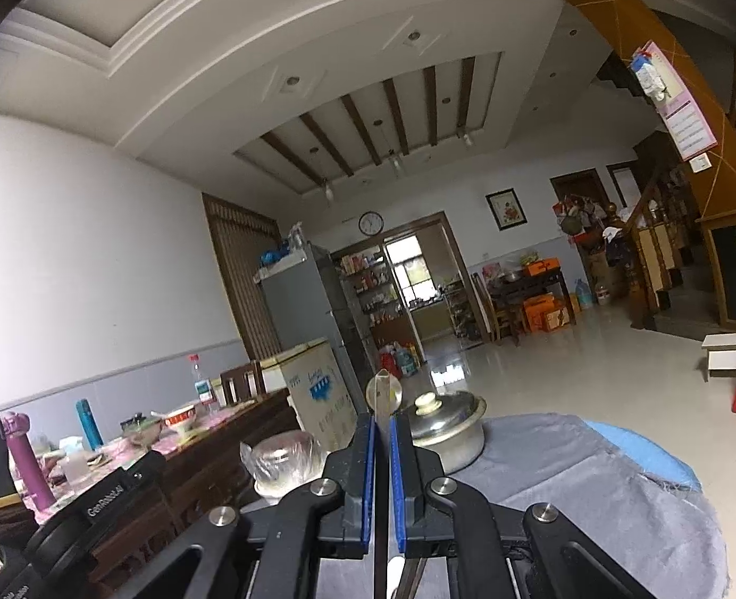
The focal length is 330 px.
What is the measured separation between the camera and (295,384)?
193.5cm

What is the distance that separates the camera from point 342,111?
271.1 centimetres

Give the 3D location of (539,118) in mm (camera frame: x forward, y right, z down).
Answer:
(3881, 2509, -2809)

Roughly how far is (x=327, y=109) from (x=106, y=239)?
6.929ft

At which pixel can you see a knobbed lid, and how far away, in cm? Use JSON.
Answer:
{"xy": [444, 424], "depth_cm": 53.8}

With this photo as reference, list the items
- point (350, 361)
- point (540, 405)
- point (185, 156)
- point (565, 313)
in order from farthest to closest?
point (565, 313), point (350, 361), point (185, 156), point (540, 405)

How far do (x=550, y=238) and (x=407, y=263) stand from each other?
2.26 m

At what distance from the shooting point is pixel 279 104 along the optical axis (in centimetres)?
216.8

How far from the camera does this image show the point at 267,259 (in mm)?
3170

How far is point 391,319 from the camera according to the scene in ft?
15.91

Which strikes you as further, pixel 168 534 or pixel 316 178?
pixel 316 178

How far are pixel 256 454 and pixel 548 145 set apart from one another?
553.3cm

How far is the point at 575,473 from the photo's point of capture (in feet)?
1.21

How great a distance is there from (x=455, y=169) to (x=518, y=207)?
1.10m

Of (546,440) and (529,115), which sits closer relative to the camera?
(546,440)

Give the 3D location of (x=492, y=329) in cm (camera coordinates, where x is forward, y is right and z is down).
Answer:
(445.3, 178.3, 41.1)

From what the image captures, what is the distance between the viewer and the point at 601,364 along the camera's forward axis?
2014 mm

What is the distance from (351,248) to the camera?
4914mm

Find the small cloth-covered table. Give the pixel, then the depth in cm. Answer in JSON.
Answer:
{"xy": [585, 493], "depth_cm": 31.6}
